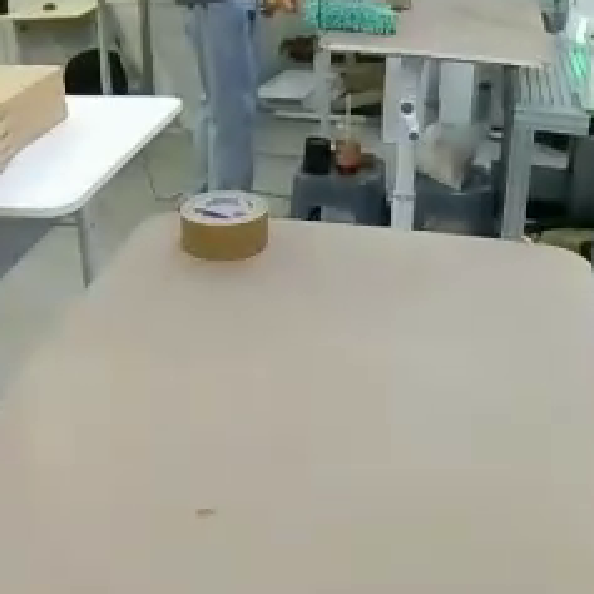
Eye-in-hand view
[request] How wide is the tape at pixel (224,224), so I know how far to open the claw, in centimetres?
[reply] 11.1 cm
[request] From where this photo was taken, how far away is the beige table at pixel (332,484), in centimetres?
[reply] 75.8 cm
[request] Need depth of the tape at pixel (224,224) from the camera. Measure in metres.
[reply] 1.088 m
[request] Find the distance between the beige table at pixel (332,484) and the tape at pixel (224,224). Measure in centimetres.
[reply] 44.3 cm
